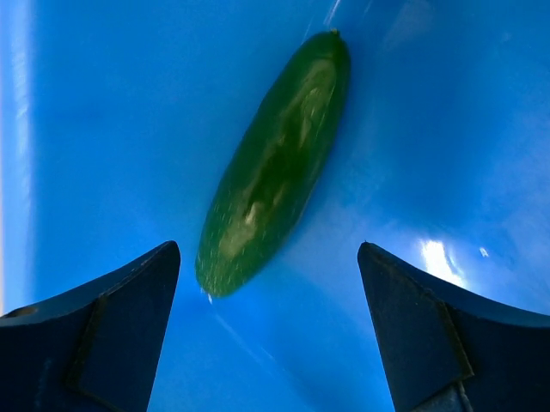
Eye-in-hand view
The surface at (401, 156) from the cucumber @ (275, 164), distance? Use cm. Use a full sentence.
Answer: The actual distance between the surface at (401, 156) and the cucumber @ (275, 164) is close to 6.0 cm.
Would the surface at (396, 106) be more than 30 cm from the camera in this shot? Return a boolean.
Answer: False
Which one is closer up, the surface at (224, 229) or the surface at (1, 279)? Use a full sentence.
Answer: Out of the surface at (224, 229) and the surface at (1, 279), closest to the camera is the surface at (1, 279).
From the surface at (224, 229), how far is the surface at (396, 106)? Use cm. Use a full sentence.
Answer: Taking depth into account, the surface at (224, 229) and the surface at (396, 106) are 10.5 cm apart.
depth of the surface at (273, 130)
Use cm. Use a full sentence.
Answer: The distance between the lens and the surface at (273, 130) is 16.1 cm.
